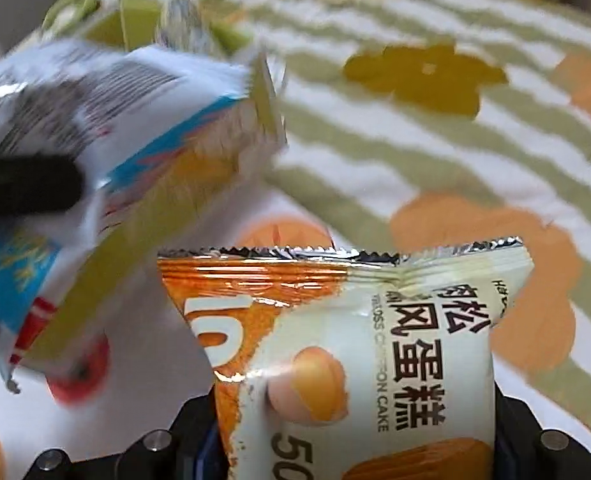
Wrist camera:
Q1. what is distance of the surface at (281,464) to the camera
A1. 2.8 in

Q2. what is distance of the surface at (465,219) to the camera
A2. 19.3 in

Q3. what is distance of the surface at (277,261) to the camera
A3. 3.8 in

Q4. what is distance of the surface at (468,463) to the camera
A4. 2.6 in

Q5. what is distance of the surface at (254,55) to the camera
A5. 9.8 in

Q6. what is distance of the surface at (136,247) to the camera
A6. 10.6 in

